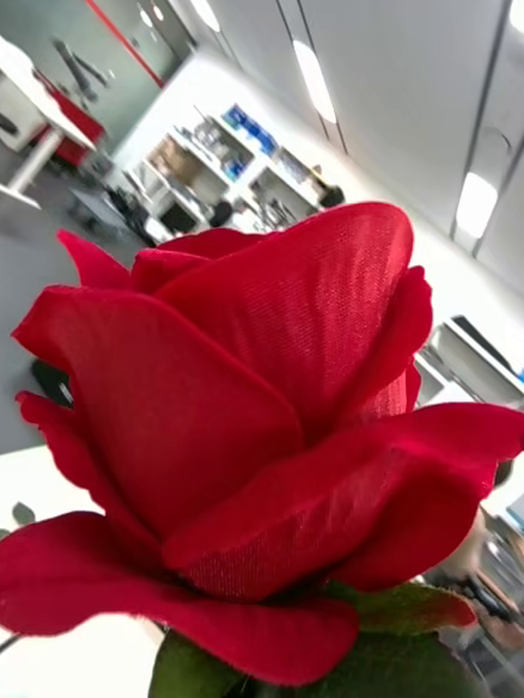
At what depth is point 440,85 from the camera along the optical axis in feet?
11.413

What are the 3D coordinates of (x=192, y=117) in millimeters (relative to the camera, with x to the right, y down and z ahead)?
(-906, -3002, 6078)

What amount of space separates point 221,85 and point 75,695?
6786mm

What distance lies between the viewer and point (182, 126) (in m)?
6.084

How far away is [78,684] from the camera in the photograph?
1.570 feet

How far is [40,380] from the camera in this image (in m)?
2.241

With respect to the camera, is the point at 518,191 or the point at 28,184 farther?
the point at 28,184

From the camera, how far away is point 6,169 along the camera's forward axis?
4491 millimetres

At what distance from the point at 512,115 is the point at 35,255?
3540mm

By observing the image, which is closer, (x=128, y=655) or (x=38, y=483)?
(x=128, y=655)

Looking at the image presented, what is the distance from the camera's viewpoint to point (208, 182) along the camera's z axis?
6.001 meters

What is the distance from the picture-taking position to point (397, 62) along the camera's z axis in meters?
3.640

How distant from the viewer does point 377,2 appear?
327.4cm

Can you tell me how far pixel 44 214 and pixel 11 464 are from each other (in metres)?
4.496

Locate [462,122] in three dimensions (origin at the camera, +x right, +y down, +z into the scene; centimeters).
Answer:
(153.9, -174.5, 362.7)

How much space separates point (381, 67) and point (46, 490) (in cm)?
426.8

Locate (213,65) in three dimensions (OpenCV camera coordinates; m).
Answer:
(-0.630, -3.699, 6.101)

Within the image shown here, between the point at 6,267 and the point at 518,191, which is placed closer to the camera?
the point at 6,267

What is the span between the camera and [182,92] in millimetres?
6117

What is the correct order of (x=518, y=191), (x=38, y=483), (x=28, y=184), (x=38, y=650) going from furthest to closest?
(x=28, y=184)
(x=518, y=191)
(x=38, y=483)
(x=38, y=650)

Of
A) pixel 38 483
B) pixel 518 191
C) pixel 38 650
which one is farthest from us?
pixel 518 191

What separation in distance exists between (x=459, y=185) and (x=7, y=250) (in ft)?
12.835

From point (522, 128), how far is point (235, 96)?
4.008m
